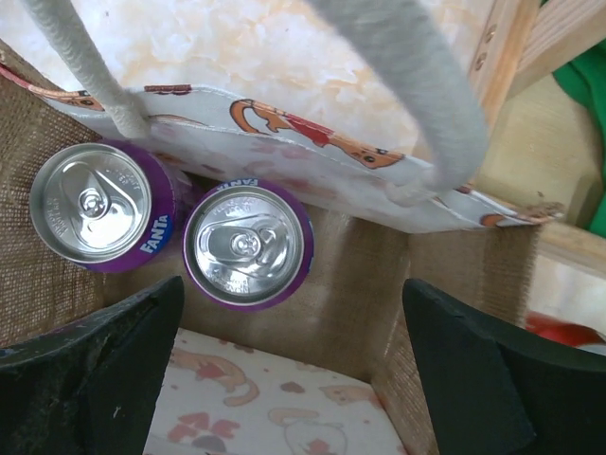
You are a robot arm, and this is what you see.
the spot at <174, 297> depth - 140 millimeters.
the bag @ <312, 156> distance to camera - 158 millimeters.
true distance the spot at <10, 177> to the bag @ <312, 156> - 122 millimeters.
the spot at <55, 202> observed depth - 161 millimeters.
